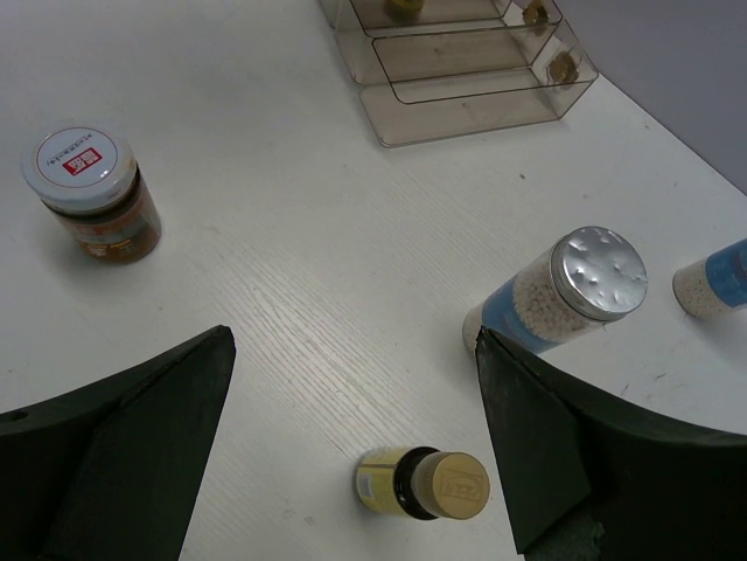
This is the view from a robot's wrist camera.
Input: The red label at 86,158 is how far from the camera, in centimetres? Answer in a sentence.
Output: The red label at 86,158 sits 28.0 centimetres from the camera.
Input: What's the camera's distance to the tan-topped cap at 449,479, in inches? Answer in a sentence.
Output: The tan-topped cap at 449,479 has a depth from the camera of 7.9 inches.
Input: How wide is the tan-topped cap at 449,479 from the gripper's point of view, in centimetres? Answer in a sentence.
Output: Width-wise, the tan-topped cap at 449,479 comes in at 3.6 centimetres.
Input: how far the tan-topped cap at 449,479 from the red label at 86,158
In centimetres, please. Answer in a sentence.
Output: The estimated distance from the red label at 86,158 to the tan-topped cap at 449,479 is 27.9 centimetres.
